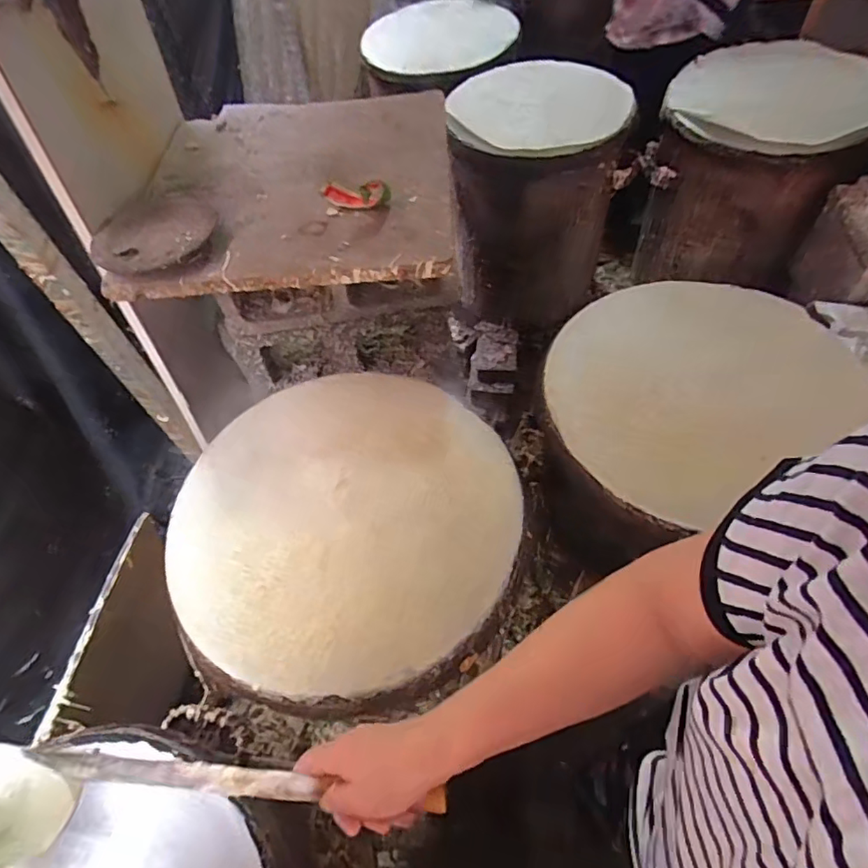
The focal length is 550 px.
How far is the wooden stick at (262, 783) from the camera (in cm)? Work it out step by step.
Opposite edges: (33, 760), (446, 802)
True size ≈ 33.8 cm
Apparent size = √((446 - 33)² + (802 - 760)²) = 415 px
Distance = focal length · true size / apparent size = 550 · 33.8 / 415 = 44.8 cm
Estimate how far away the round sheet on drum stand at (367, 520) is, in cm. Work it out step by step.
Opposite edges: (165, 540), (521, 540)
True size ≈ 38.9 cm
Apparent size = 521 - 165 = 356 px
Distance = focal length · true size / apparent size = 550 · 38.9 / 356 = 60.1 cm
